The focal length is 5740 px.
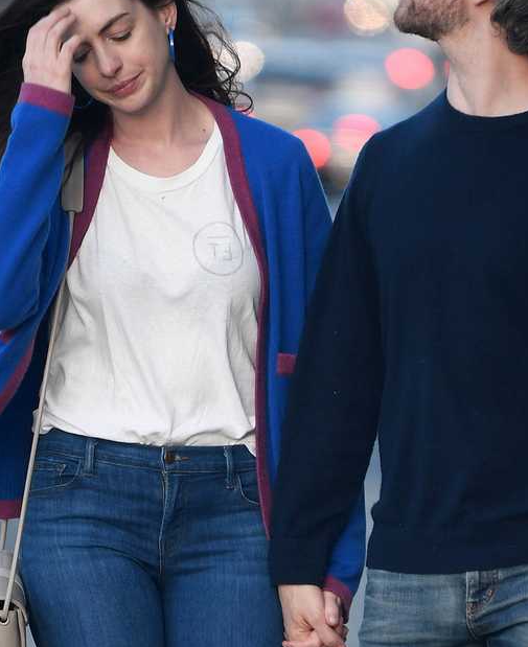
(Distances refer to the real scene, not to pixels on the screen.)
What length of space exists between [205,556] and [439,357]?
580 mm

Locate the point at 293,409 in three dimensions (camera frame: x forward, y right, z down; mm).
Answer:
(8734, 44, 130)

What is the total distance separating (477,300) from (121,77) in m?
0.71

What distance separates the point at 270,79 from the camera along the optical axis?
61891 millimetres

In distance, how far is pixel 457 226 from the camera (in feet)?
27.6

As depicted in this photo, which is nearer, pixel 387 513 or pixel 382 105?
pixel 387 513

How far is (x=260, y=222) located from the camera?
8.88 m

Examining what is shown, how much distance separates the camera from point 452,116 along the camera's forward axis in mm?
8597

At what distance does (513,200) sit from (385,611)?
0.67 metres

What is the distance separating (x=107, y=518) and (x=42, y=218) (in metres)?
0.49

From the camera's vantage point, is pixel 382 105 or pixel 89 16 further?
pixel 382 105

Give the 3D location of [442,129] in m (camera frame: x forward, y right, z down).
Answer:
(8.59, 0.27, -0.29)

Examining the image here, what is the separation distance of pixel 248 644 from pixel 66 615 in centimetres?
30

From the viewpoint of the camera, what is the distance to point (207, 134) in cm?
907

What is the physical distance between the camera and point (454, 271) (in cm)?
843

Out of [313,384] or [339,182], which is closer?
[313,384]

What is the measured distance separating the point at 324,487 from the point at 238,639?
288 millimetres

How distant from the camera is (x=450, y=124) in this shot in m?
8.58

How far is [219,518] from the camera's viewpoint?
347 inches

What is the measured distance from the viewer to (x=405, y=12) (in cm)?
870

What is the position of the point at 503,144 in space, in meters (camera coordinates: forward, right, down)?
(8.49, 0.35, -0.26)
